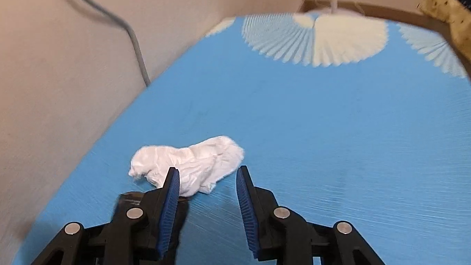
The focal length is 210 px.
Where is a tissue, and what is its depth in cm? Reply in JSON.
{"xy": [193, 161], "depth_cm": 16.8}
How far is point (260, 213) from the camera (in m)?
0.079
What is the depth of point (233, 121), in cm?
21.4
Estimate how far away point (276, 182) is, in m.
0.154
